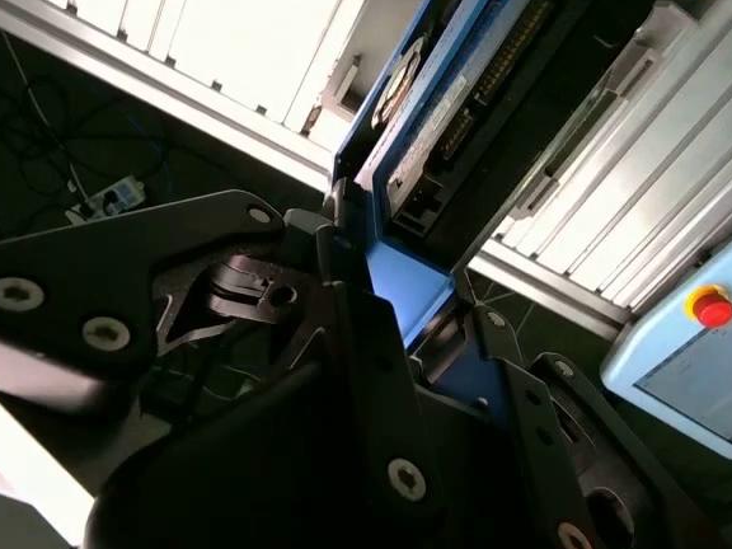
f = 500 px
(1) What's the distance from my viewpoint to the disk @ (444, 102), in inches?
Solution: Around 5.3 in.
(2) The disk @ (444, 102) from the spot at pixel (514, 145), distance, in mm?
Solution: Around 25 mm.
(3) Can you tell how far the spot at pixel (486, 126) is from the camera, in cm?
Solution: It's roughly 12.1 cm from the lens.
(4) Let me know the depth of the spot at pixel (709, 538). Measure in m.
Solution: The spot at pixel (709, 538) sits about 0.091 m away.
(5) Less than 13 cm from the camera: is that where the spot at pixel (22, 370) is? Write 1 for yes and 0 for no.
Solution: 1
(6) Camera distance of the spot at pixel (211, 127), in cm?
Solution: Roughly 41.7 cm from the viewpoint.
